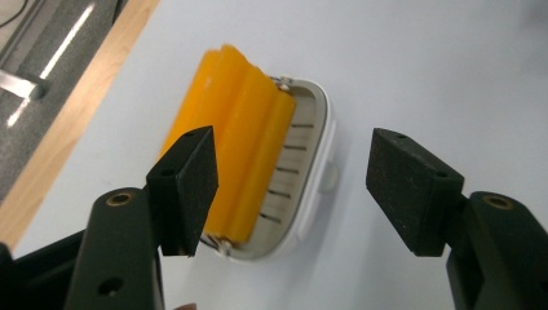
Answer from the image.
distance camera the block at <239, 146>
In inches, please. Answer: 7.0
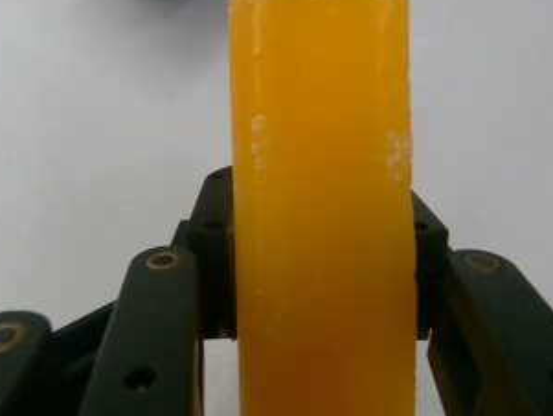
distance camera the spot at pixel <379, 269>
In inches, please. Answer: 2.9
